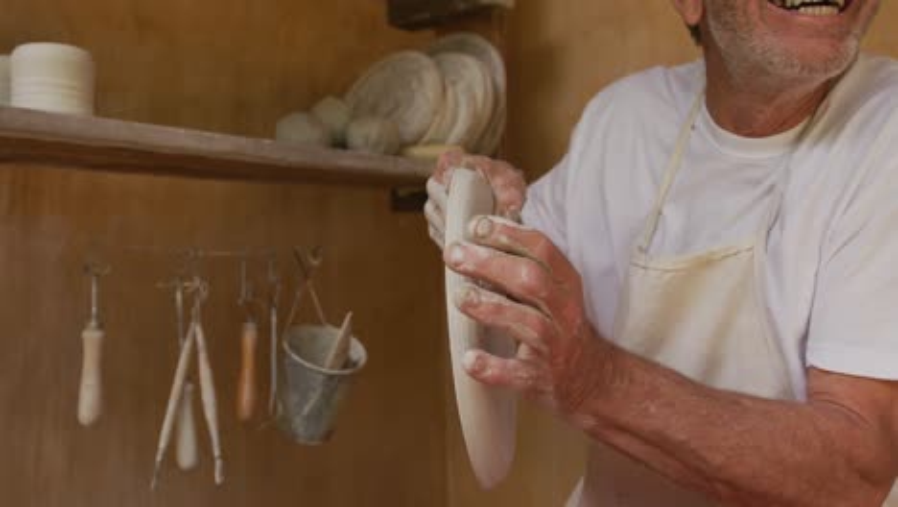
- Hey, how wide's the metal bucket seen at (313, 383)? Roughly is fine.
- Around 8 centimeters.
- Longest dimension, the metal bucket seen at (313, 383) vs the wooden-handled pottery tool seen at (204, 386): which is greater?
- The wooden-handled pottery tool.
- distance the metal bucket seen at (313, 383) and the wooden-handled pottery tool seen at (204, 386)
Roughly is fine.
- Around 13 centimeters.
